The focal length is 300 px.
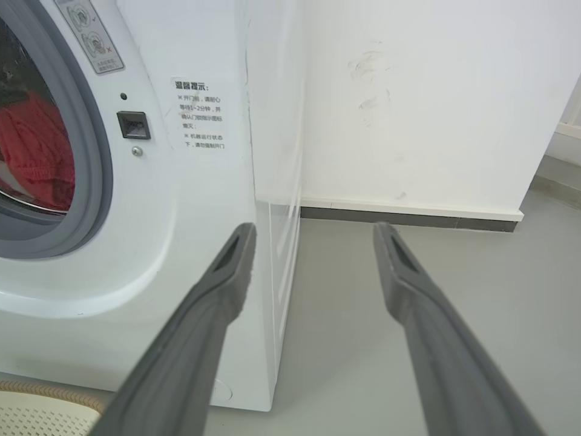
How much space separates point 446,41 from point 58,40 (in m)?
0.741

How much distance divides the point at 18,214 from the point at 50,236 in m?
0.137

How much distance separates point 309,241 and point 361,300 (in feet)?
0.826

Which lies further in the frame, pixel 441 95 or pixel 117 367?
pixel 441 95

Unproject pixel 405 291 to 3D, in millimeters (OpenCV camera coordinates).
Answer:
(32, 21, 82)

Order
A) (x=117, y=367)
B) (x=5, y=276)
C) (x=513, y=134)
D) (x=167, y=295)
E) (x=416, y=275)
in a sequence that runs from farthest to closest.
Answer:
(x=513, y=134) > (x=117, y=367) > (x=5, y=276) > (x=167, y=295) > (x=416, y=275)

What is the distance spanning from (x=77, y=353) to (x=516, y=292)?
928mm

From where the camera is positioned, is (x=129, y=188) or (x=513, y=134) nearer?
(x=129, y=188)

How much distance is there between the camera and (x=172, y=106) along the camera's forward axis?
21.4 cm

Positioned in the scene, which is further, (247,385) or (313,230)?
(313,230)

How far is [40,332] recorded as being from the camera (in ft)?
1.373

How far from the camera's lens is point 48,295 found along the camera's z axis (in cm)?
39.9

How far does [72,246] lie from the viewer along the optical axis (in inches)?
13.33

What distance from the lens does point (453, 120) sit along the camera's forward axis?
74.6 centimetres

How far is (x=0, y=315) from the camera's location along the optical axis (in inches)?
16.09

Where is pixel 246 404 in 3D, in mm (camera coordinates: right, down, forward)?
(-71, 301, 483)

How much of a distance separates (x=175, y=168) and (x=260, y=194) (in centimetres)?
7.3

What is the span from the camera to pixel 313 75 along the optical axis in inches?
29.49

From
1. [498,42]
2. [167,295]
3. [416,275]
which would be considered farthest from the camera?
[498,42]

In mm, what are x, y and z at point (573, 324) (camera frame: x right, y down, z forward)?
(658, 250, 632)

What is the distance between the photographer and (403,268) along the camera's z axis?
0.285 ft

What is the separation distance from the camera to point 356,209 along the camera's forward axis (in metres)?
0.933

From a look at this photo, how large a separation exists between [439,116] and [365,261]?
0.432 m
